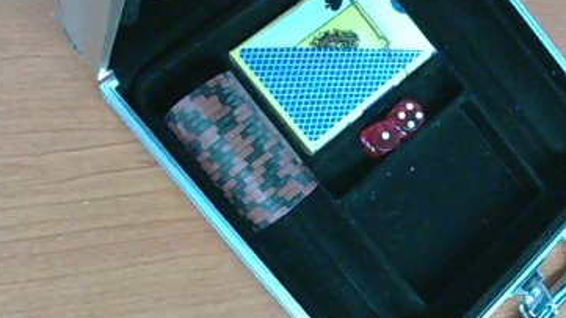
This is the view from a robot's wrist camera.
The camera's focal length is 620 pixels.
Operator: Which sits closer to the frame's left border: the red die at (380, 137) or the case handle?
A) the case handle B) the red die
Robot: B
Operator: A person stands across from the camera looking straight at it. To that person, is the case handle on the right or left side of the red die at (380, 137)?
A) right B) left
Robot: B
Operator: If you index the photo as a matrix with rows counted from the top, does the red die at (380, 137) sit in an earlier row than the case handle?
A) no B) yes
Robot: B
